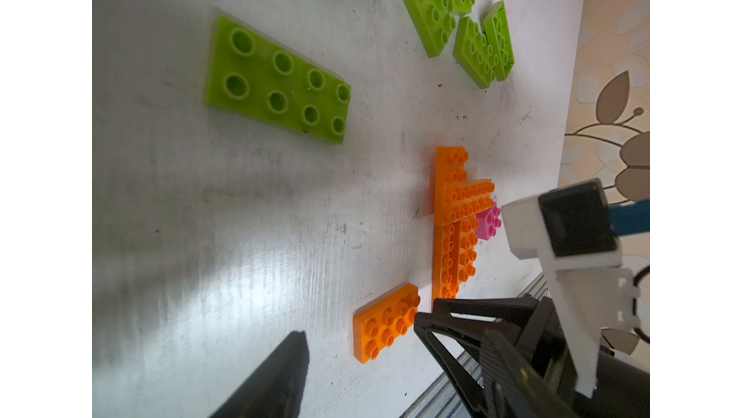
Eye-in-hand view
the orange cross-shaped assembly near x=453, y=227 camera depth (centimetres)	22.9
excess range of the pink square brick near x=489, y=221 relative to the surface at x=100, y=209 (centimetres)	17.3
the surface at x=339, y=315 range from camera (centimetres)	17.3
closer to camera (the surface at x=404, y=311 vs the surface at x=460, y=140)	surface at x=404, y=311
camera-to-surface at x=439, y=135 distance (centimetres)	21.7
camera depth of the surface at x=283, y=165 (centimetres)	13.2
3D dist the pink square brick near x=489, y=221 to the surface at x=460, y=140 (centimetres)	9.2
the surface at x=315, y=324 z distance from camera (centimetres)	16.1
